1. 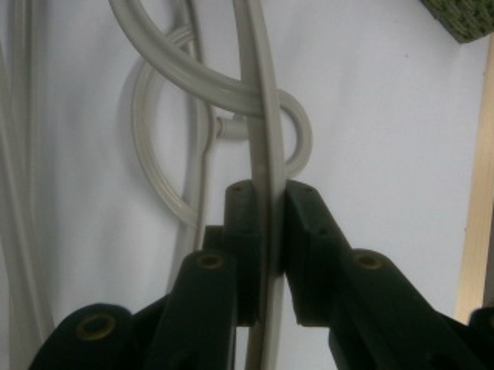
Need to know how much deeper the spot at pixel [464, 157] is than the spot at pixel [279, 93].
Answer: Roughly 4.8 inches.
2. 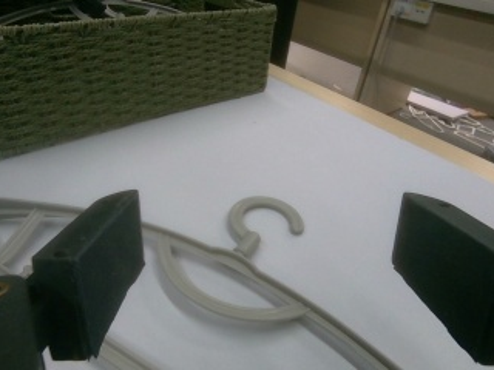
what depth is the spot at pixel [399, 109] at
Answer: Roughly 87.7 inches.
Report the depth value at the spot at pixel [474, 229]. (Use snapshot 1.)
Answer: Roughly 15.0 inches.
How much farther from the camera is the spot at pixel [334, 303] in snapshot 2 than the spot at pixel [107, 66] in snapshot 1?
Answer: 2.1 inches.
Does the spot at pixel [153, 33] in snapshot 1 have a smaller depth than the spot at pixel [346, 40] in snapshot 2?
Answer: Yes.
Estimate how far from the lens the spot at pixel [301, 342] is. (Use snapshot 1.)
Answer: Roughly 9.3 inches.
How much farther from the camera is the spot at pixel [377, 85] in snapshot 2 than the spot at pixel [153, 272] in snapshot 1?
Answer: 67.5 inches.
